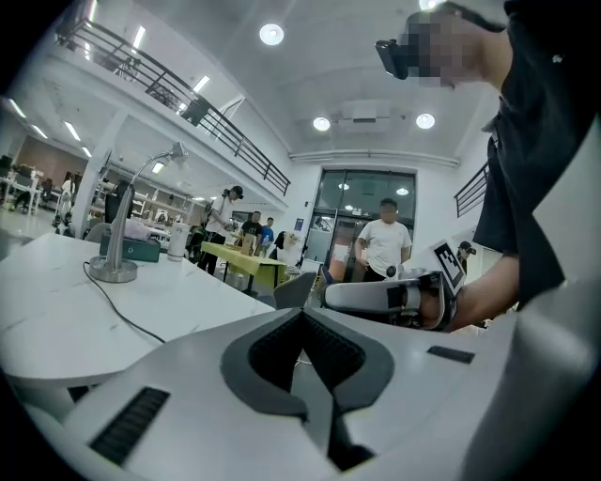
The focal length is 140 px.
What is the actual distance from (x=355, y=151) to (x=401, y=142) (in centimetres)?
158.2

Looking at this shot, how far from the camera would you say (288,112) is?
391.5 cm

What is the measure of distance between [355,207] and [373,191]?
34.13 inches

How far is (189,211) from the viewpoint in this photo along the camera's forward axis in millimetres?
2542

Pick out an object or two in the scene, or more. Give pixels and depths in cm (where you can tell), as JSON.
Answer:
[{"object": "white table", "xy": [55, 325]}, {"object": "teal box", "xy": [143, 250]}, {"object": "lamp", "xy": [116, 266]}, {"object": "yellow-green table", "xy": [238, 256], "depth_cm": 153.5}]

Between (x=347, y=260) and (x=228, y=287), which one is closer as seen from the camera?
(x=228, y=287)

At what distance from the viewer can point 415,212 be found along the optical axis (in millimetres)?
3662

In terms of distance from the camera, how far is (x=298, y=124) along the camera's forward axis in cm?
437.5

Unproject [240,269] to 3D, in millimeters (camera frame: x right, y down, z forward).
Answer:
(-972, 457, 2190)

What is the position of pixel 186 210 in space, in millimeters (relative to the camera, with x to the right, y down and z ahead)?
(-2419, -639, 2513)

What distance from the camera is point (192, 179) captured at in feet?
11.75

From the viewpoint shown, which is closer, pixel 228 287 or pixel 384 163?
pixel 228 287

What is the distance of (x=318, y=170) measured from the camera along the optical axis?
514.5 cm

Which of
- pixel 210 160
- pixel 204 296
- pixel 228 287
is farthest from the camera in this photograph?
pixel 210 160

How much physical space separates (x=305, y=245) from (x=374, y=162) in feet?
12.43

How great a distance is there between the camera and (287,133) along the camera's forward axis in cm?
462.2

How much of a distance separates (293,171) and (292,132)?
5.040 ft

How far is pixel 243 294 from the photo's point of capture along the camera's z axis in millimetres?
450
